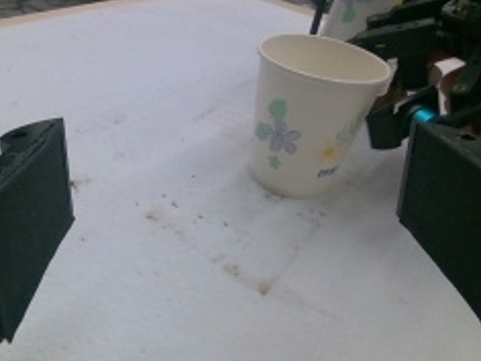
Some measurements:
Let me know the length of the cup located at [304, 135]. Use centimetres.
It's 9.7 cm long.
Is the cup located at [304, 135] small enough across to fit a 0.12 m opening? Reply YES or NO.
YES
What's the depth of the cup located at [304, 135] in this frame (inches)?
The camera is 9.5 in from the cup located at [304, 135].
